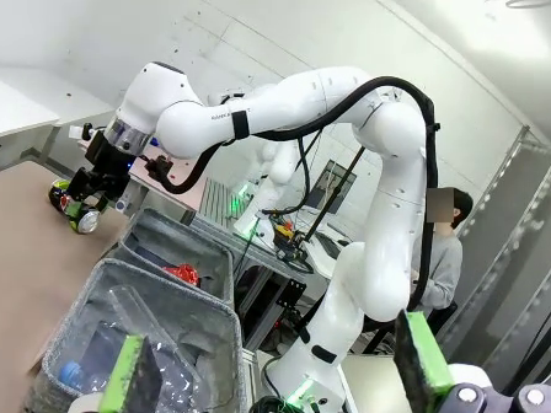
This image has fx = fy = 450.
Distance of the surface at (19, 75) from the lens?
about 2.166 meters

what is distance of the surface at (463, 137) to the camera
about 3.978 meters

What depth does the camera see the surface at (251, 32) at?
about 3.580 meters

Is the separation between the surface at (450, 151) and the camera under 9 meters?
yes

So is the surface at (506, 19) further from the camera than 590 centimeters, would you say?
no

